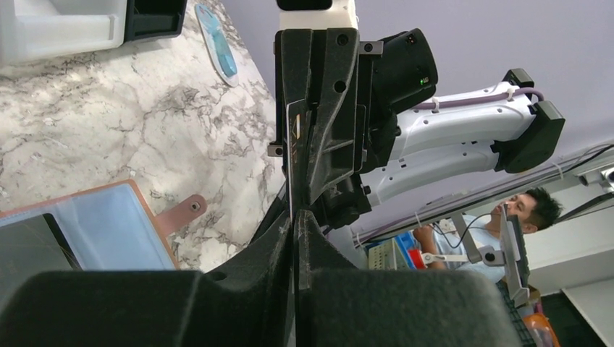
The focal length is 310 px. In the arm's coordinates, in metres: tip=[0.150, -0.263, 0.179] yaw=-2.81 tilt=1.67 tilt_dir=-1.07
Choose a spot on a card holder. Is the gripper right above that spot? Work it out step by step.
Card holder: at (114, 231)
Where the gripper would land: (67, 311)
Gap right in the image ≈ -0.006 m, ignoring height (the point only appears right of the landing spot because of the viewpoint)
Gap up in the image ≈ 0.059 m
Image right, in the arm's axes = (cos(yaw), sin(yaw)) = (cos(-2.81), sin(-2.81)) = (-0.946, -0.326)
Image up, in the arm's axes = (-sin(yaw), cos(yaw)) = (0.326, -0.946)
Move = gap right × image right + gap up × image up = -0.006 × (-0.946, -0.326) + 0.059 × (0.326, -0.946) = (0.025, -0.054) m
Goal = tip + move = (0.150, -0.263) + (0.025, -0.054) = (0.175, -0.317) m
Length of the move = √(0.025² + (-0.054)²) = 0.060 m
Lined up (within 0.02 m)? 0.060 ≥ 0.02, so no
